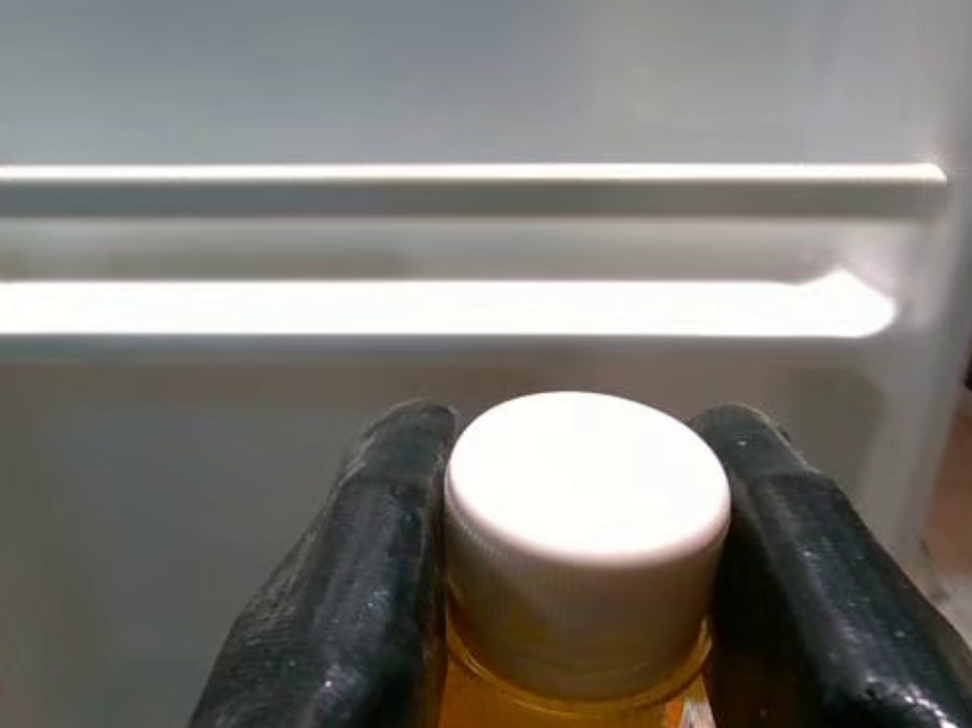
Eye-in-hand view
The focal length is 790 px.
Determine whether the white cap near 585,503 is wider than 1 cm. True or false?
True.
